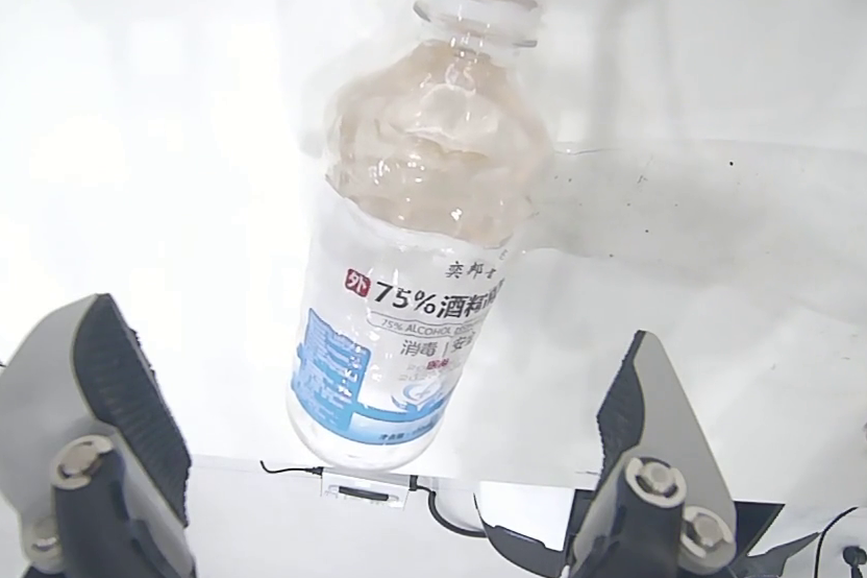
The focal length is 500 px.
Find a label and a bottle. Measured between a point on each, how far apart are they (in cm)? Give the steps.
Label: at (395, 306), depth ≈ 14.1 cm
Bottle: at (437, 145), depth ≈ 12.5 cm
Difference across the image ≈ 4.1 cm
Depth difference = 14.1 − 12.5 = 1.6 cm
Straight-line distance = √(difference across the image² + depth difference²) = √(4.1² + 1.6²) = 4.4 cm
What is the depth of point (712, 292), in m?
0.197
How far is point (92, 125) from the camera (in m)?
0.183
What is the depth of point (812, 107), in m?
0.147
